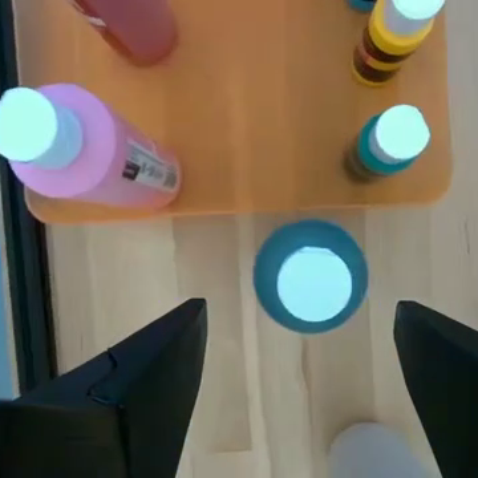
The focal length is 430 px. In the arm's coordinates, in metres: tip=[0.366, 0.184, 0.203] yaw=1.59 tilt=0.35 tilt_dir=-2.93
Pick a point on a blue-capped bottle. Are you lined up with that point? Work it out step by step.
Blue-capped bottle: at (311, 276)
Spot straight below the gripper: (297, 295)
Offset right in the picture ~ 0.005 m
Offset up in the picture ~ 0.007 m
Picture right, in the arm's axes = (cos(yaw), sin(yaw)) = (cos(1.59), sin(1.59)) = (-0.019, 1.000)
Picture up, in the arm's axes = (-sin(yaw), cos(yaw)) = (-1.000, -0.019)
Move = offset right * picture right + offset up * picture up = 0.005 * (-0.019, 1.000) + 0.007 * (-1.000, -0.019) = (-0.007, 0.005) m
Target = tip + move = (0.366, 0.184) + (-0.007, 0.005) = (0.359, 0.189) m
Length of the move = sqrt((-0.007)**2 + 0.005**2) = 0.009 m
Lined up (within 0.02 m)? 0.009 < 0.02, so yes
